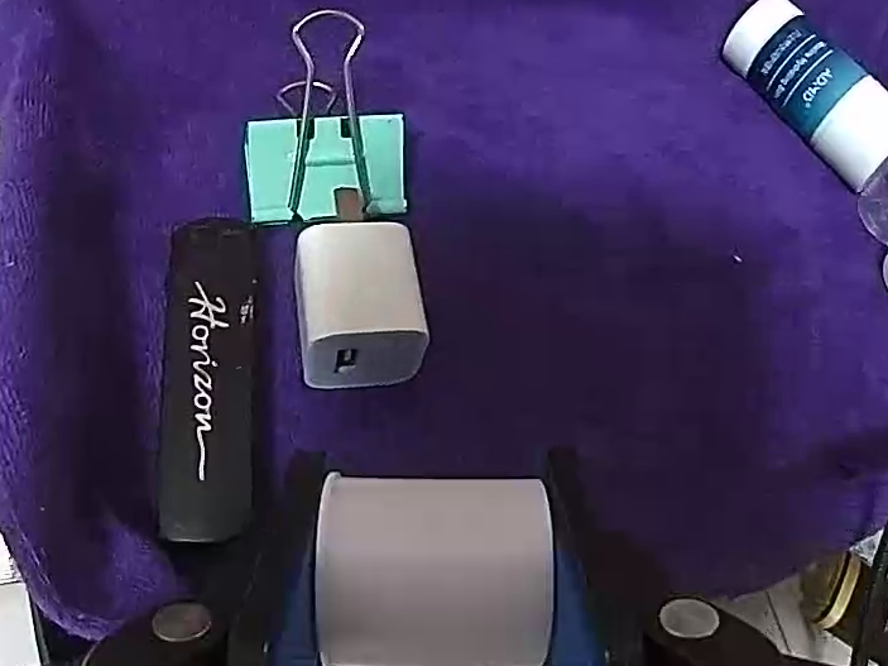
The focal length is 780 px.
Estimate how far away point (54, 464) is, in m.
0.130
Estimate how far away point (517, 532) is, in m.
0.097
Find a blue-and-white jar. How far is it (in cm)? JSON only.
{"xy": [815, 92], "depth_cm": 24.7}
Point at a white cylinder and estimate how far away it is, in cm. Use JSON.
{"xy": [435, 576], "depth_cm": 9.2}
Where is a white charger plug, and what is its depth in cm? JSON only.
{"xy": [359, 305], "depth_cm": 16.3}
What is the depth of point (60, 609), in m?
0.110
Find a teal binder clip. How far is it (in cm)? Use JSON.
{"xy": [326, 152], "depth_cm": 19.8}
